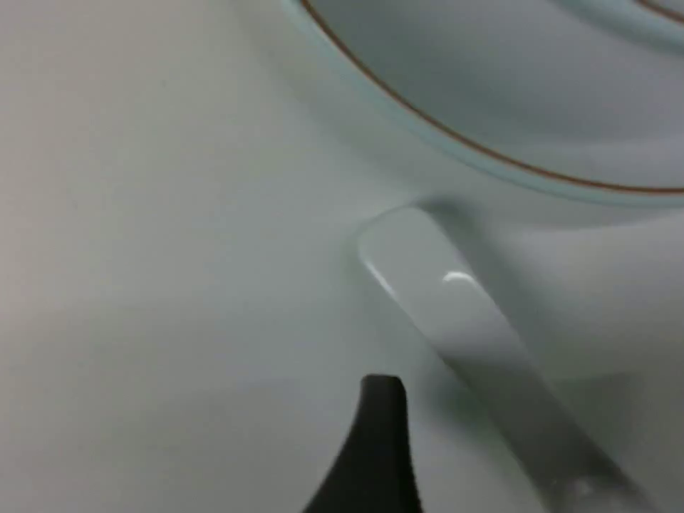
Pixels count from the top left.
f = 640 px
### At what distance from the camera does point [267, 51] appear?
0.136 m

### At what distance from the camera does the spoon handle at [464, 314] appear?
0.144 m

### At what distance from the camera does point [521, 121] appear?
0.137 m

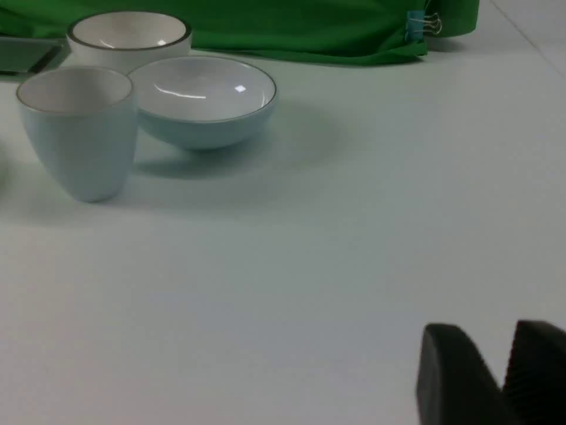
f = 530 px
### At what distance from the camera does the bowl at [201, 94] appear?
0.510 m

### At what distance from the camera does point [152, 269] appear?
0.336 m

### At what distance from the camera does point [546, 267] appear?
0.346 m

